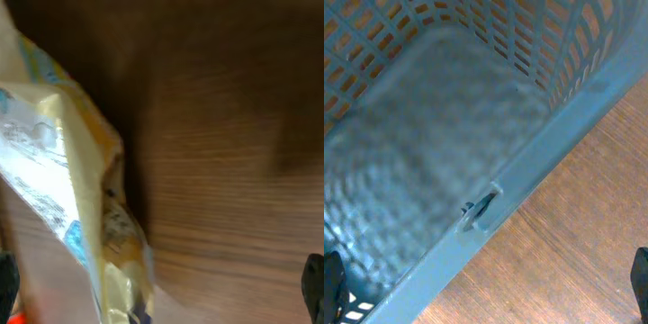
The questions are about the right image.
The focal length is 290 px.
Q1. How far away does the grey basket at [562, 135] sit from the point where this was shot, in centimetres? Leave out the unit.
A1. 12.8

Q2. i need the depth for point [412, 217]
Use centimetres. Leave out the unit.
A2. 39.3

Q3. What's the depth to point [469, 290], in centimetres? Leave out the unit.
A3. 39.9

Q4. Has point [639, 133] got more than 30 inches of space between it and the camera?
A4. no

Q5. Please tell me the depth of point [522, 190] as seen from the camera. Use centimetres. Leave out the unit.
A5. 12.7

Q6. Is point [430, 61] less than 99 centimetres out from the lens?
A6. yes

